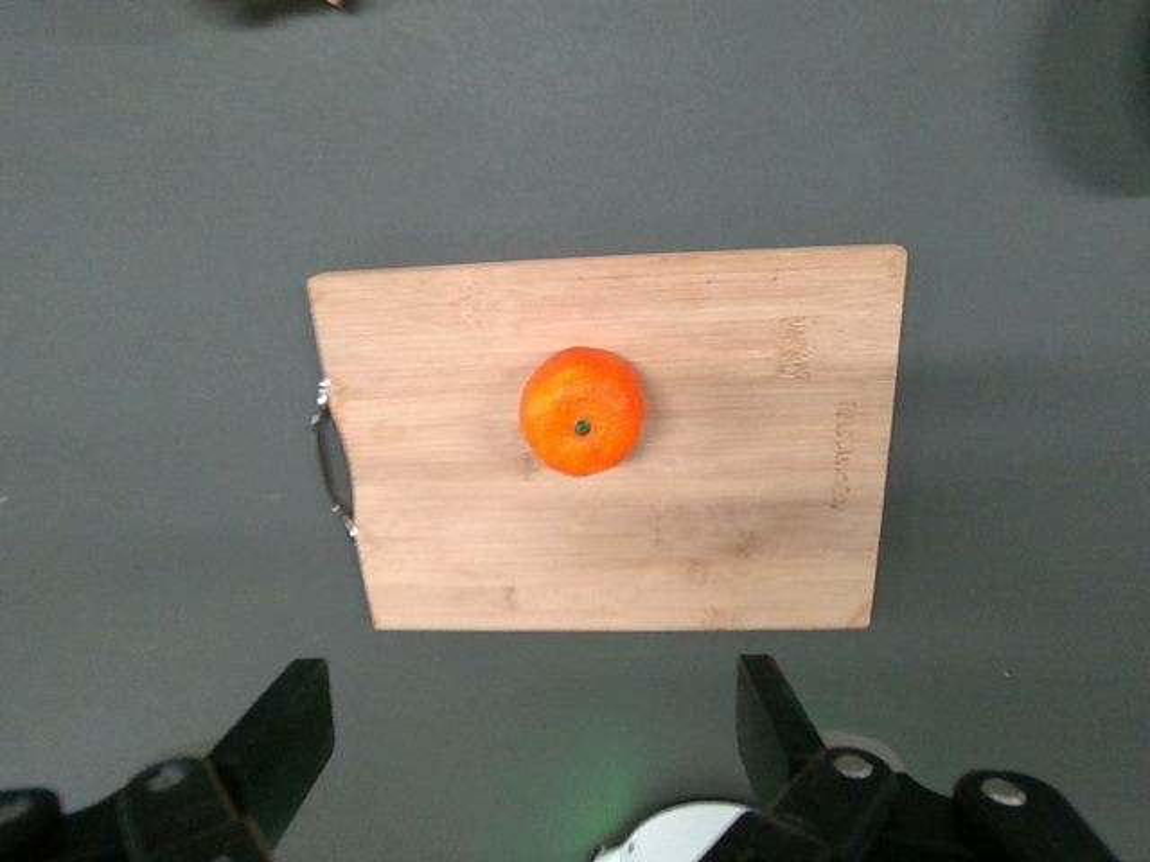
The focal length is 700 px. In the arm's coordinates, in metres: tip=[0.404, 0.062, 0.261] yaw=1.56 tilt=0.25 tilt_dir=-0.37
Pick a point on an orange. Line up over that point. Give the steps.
Orange: at (581, 404)
Going straight down, the gripper lands at: (595, 433)
Offset right in the image ≈ -0.007 m
Offset up in the image ≈ 0.015 m
Image right, in the arm's axes = (cos(yaw), sin(yaw)) = (cos(1.56), sin(1.56)) = (0.011, 1.000)
Image up, in the arm's axes = (-sin(yaw), cos(yaw)) = (-1.000, 0.011)
Move = offset right × image right + offset up × image up = -0.007 × (0.011, 1.000) + 0.015 × (-1.000, 0.011) = (-0.015, -0.007) m
Target = tip + move = (0.404, 0.062) + (-0.015, -0.007) = (0.389, 0.055) m
Length of the move = √((-0.015)² + (-0.007)²) = 0.017 m
Lined up before moving (within 0.02 m)? 0.017 < 0.02, so yes
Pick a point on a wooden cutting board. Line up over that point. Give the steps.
Wooden cutting board: at (741, 516)
Going straight down, the gripper lands at: (595, 433)
Offset right in the image ≈ 0.085 m
Offset up in the image ≈ -0.071 m
Image right, in the arm's axes = (cos(yaw), sin(yaw)) = (cos(1.56), sin(1.56)) = (0.011, 1.000)
Image up, in the arm's axes = (-sin(yaw), cos(yaw)) = (-1.000, 0.011)
Move = offset right × image right + offset up × image up = 0.085 × (0.011, 1.000) + (-0.071) × (-1.000, 0.011) = (0.072, 0.084) m
Target = tip + move = (0.404, 0.062) + (0.072, 0.084) = (0.476, 0.146) m
Length of the move = √(0.072² + 0.084²) = 0.111 m
Lined up before moving (within 0.02 m)? 0.111 ≥ 0.02, so no
